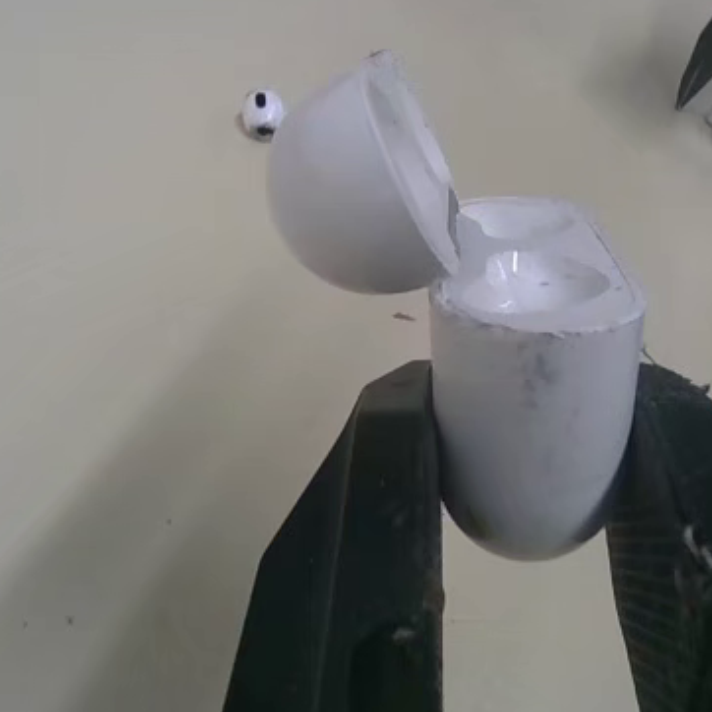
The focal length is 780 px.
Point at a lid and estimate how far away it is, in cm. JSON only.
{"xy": [355, 178], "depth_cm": 6.8}
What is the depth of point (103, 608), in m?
0.14
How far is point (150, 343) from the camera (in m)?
0.19
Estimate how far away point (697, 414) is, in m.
0.07
